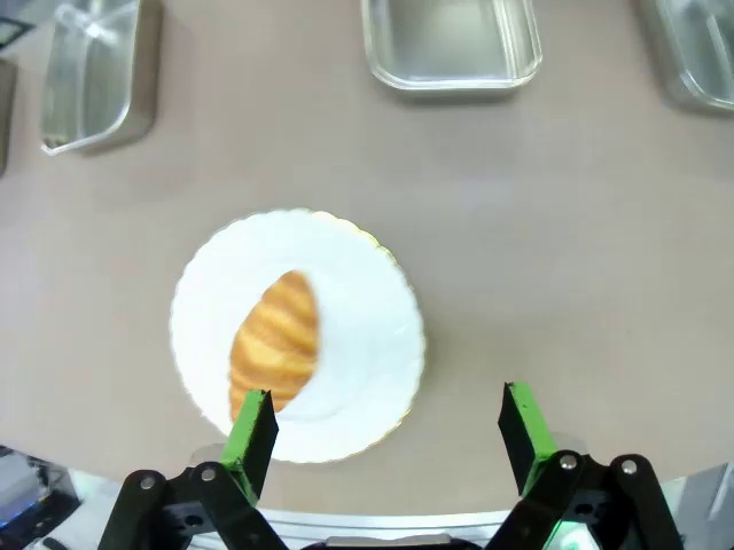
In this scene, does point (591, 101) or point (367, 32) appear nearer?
point (367, 32)

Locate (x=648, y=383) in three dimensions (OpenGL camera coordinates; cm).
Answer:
(26.4, -9.4, -32.0)

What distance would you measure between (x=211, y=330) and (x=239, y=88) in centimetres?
21.9

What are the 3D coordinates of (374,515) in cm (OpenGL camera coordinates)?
(0.7, -22.8, -36.4)

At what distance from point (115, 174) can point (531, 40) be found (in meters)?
0.41

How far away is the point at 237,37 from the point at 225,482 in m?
0.38

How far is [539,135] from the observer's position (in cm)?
31.1

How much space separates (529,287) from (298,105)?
24.7cm

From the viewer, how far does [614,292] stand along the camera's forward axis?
0.32 metres

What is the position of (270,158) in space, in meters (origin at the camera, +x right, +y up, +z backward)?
(-0.083, 0.107, -0.337)

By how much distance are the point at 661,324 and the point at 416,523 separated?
0.32 metres

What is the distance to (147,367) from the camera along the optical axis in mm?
373

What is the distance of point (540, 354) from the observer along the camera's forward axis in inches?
12.96

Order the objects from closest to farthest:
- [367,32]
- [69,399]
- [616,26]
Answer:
[367,32], [616,26], [69,399]

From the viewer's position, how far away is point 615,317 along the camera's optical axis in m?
0.32

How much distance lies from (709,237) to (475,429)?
0.29 meters

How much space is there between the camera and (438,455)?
0.35 meters

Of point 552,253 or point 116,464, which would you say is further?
point 116,464

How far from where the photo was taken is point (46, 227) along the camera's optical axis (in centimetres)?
37.2

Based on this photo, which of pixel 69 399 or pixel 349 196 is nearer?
pixel 349 196

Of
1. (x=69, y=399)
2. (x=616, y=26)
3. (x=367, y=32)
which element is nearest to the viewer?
(x=367, y=32)

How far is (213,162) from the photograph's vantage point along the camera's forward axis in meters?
0.34

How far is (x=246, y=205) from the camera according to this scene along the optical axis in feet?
1.13
